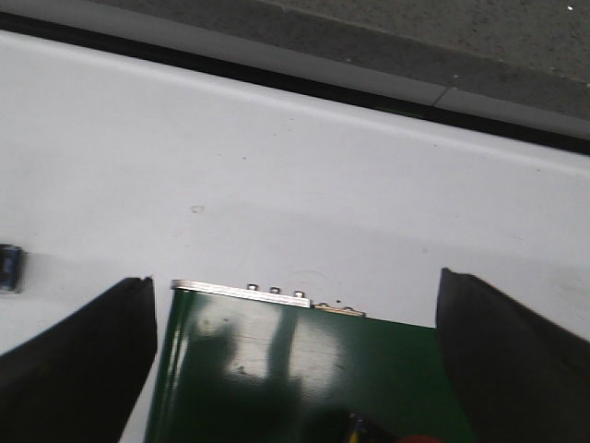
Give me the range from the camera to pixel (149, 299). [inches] 4 inches
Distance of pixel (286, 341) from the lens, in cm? 25 centimeters
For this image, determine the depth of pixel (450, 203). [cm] 38 centimeters
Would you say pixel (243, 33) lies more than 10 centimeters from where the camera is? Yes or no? yes
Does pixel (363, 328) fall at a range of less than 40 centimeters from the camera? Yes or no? yes
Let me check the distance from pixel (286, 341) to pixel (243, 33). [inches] 8 inches
